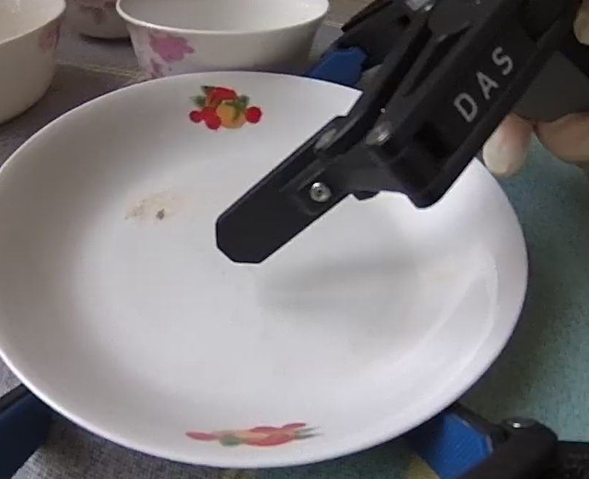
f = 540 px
what is distance of point (x=36, y=219) to the camera
A. 26 cm
B. 17 cm
Answer:
B.
Next, the distance between point (x=472, y=348) and point (x=36, y=219).
A. 15 cm
B. 28 cm
C. 52 cm
D. 8 cm
Answer:
A.
Nearer to camera: point (x=123, y=90), or point (x=472, y=348)?
A. point (x=472, y=348)
B. point (x=123, y=90)
Answer:
A.
Say the depth of point (x=145, y=379).
A. 4 cm
B. 8 cm
C. 14 cm
D. 2 cm
Answer:
C.
From the camera's viewpoint, is point (x=160, y=477) closer in than point (x=559, y=249)?
A. Yes
B. No
Answer:
A.
Point (x=559, y=249) from point (x=123, y=90), distance?
A. 14 cm
B. 20 cm
Answer:
B.
